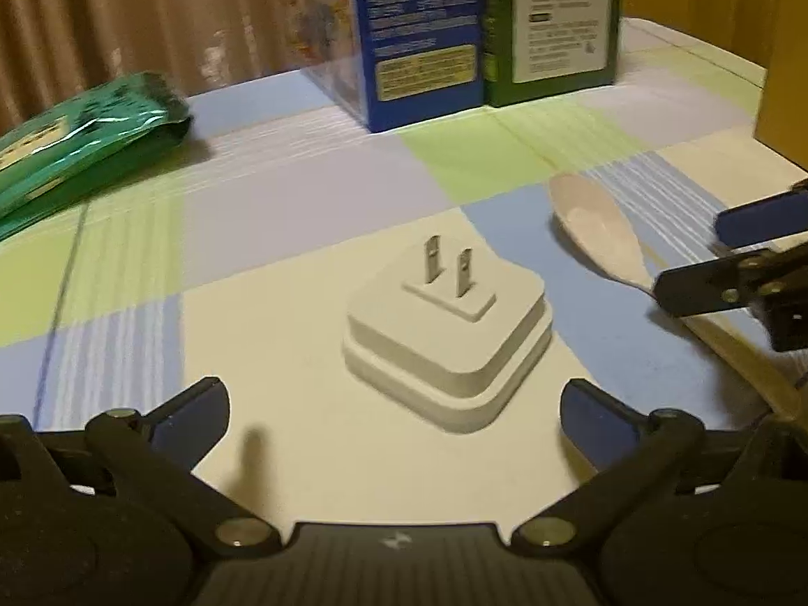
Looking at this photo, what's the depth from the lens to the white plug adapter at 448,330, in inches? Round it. 7
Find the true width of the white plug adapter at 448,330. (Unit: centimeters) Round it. 6
